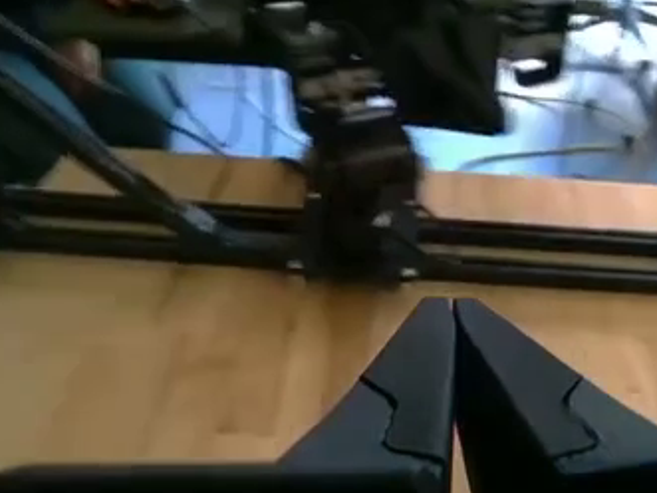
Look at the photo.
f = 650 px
Question: From where the camera stands, is the spot at <255, 352> or the spot at <364, 62> closer?
1) the spot at <255, 352>
2) the spot at <364, 62>
Answer: 2

Question: What's the camera depth reading for the spot at <259, 219>?
1) 0.68 m
2) 0.35 m
Answer: 1

Question: For the spot at <10, 122> and the spot at <415, 402>, whose distance to the camera is larger?
1) the spot at <415, 402>
2) the spot at <10, 122>
Answer: 2

Question: How much distance separates the camera from the spot at <598, 173>?
1) 3.52 m
2) 2.15 m
Answer: 2

Question: What's the distance from my viewpoint to the spot at <395, 150>?
1) 0.34 m
2) 0.55 m
Answer: 2

Question: distance from the spot at <255, 352> to the spot at <10, 122>?
1) 1.32 m
2) 0.33 m
3) 0.66 m
4) 0.16 m
Answer: 2

